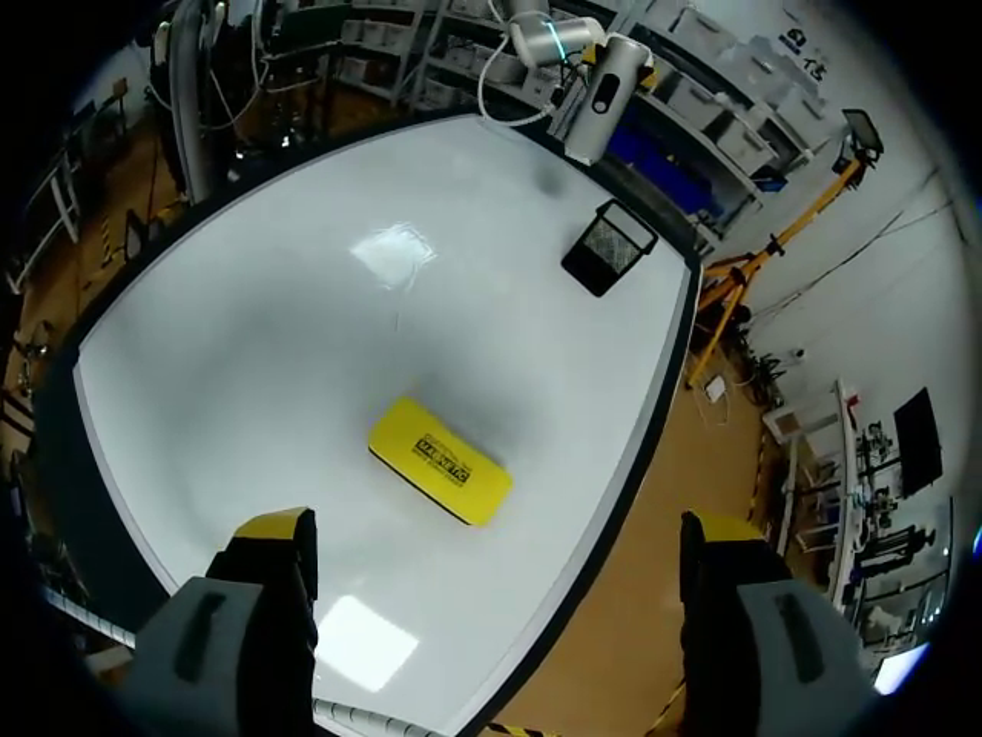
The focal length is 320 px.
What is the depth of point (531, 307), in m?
0.36
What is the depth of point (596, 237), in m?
0.37
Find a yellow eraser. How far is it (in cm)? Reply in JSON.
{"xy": [410, 441], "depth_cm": 22.8}
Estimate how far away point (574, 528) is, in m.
0.27
